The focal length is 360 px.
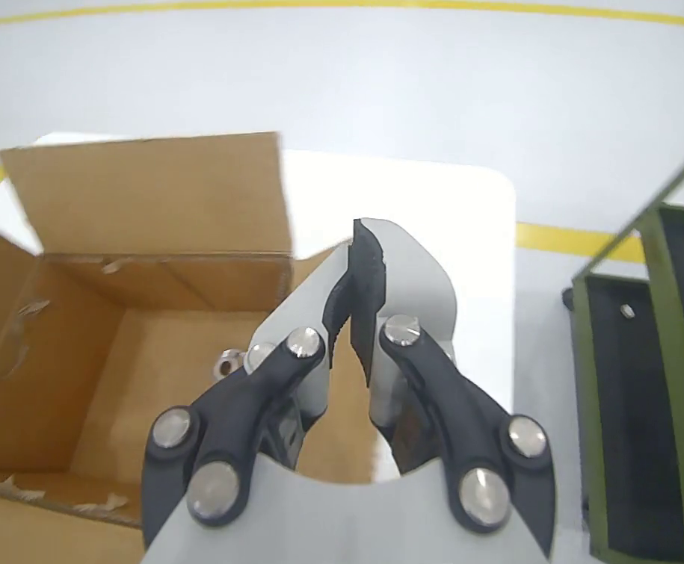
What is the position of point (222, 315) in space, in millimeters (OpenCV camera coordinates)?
(-173, 48, 520)

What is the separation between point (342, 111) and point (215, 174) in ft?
4.463

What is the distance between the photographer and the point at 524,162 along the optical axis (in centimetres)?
129.2

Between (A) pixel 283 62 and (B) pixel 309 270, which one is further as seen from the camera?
(A) pixel 283 62

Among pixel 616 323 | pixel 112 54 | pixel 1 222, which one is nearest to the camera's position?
pixel 1 222

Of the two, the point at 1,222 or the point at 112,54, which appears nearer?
the point at 1,222

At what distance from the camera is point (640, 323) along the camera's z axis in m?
0.889

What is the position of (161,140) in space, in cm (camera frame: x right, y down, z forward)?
(-16.6, -12.7, 31.7)

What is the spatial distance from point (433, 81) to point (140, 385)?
1622 mm

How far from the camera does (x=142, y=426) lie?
47.0 cm

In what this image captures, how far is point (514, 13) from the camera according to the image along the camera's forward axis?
1674mm

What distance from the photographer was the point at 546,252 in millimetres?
1137

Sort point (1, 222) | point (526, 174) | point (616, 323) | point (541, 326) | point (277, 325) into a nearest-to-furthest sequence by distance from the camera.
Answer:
point (277, 325)
point (1, 222)
point (616, 323)
point (541, 326)
point (526, 174)

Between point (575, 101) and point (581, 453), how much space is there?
135.1 centimetres

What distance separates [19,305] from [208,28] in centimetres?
216.8

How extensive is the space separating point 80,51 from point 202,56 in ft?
2.767

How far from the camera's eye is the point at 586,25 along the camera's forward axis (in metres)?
1.581

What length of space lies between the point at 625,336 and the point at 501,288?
2.174 feet

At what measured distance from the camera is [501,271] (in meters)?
0.491

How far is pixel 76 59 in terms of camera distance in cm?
195.6

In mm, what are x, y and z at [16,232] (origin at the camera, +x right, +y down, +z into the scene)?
(-601, -88, 646)

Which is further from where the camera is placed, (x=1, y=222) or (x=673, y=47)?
(x=673, y=47)

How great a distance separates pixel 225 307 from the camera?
51.2 cm
